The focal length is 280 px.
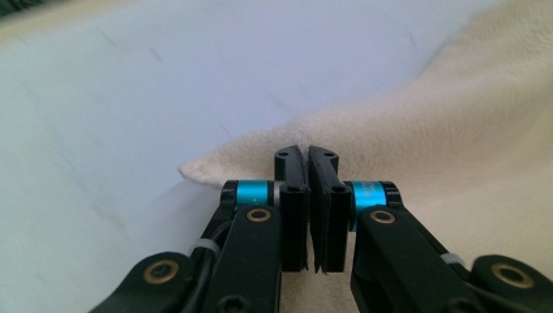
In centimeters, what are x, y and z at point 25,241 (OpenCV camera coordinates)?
(-14.4, 4.9, 16.1)

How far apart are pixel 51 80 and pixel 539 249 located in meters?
0.37

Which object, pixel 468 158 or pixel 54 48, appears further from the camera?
pixel 54 48

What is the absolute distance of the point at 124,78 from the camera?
0.786 feet

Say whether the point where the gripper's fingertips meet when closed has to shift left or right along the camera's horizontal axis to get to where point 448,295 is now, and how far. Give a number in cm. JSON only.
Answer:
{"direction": "right", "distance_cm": 2.2}

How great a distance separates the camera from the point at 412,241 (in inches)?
2.59

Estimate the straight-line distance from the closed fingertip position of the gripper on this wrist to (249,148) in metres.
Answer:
0.06

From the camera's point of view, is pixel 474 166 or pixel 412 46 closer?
pixel 474 166

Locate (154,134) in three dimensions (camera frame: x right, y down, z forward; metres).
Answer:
(-0.089, -0.016, 0.206)

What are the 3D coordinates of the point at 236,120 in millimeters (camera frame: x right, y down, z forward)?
(-30, -27, 215)

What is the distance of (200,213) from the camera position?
0.566 ft

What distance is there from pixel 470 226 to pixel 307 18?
24.1 centimetres

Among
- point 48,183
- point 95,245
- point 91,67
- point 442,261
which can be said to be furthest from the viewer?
point 91,67

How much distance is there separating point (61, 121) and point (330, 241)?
0.737 feet

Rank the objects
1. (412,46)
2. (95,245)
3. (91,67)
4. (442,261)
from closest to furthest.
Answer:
(442,261) < (95,245) < (91,67) < (412,46)

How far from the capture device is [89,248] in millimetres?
160

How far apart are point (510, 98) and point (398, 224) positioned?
183mm

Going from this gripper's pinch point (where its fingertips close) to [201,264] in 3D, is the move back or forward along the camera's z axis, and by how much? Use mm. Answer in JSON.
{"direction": "back", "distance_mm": 48}

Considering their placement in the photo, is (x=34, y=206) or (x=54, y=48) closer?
(x=34, y=206)

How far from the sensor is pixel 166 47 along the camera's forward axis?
265 millimetres

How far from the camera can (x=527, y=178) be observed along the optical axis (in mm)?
189

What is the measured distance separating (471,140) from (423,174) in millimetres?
41

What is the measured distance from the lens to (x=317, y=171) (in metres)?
0.10

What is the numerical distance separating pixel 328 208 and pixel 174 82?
199mm

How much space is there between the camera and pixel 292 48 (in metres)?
0.27

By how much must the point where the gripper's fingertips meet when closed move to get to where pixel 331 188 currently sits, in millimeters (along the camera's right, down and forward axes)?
(7, 2, -26)

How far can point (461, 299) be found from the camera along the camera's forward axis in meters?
0.05
